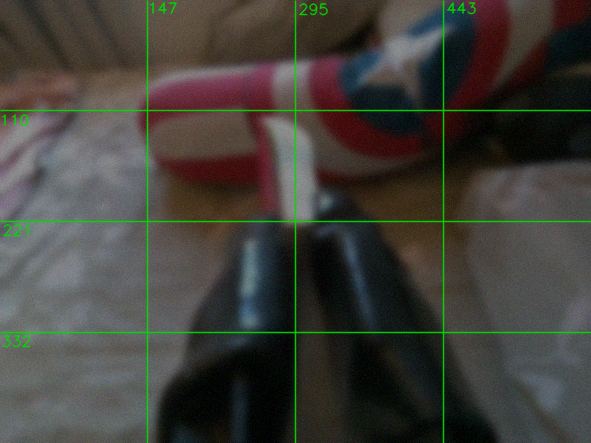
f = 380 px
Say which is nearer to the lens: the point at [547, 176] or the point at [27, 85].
the point at [547, 176]
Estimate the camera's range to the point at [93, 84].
~1202 millimeters
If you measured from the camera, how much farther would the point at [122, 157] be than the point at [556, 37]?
~323 millimeters
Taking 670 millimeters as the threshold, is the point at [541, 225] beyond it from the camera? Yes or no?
no
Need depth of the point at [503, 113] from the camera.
~535 millimeters
